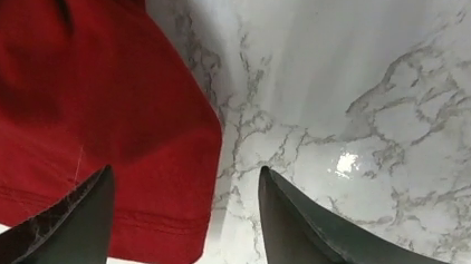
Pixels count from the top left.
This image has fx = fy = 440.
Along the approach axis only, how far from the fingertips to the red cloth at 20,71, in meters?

0.025 m

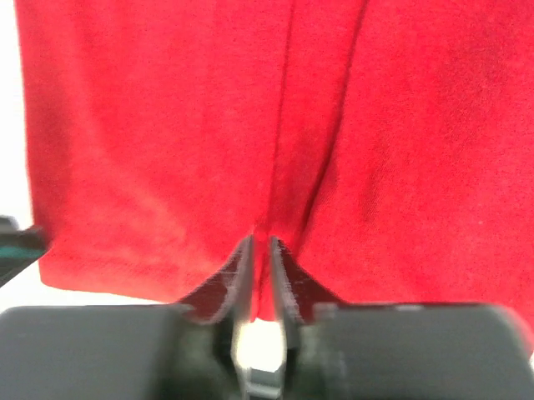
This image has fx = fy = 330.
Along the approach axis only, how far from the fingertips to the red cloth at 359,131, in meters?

0.030 m

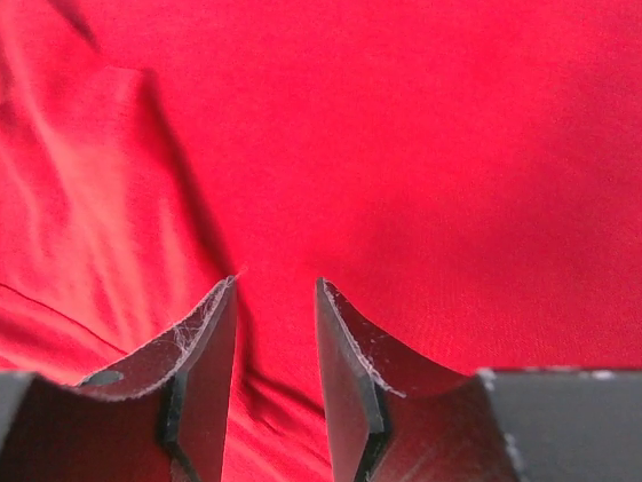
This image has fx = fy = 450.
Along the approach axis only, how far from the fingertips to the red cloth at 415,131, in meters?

0.039 m

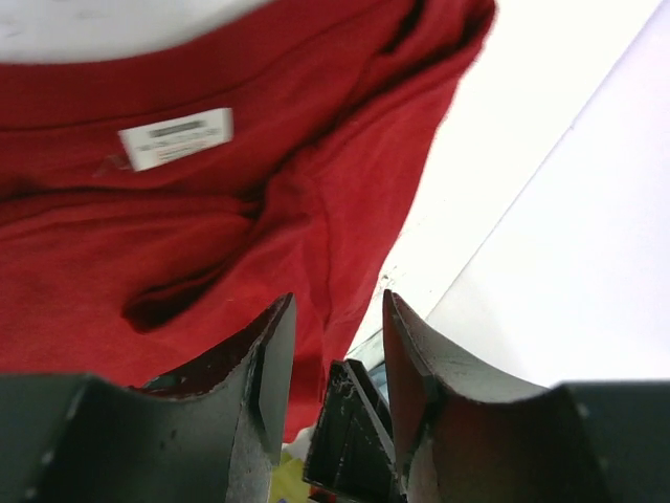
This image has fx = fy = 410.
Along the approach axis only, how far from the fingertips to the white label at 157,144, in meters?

0.010 m

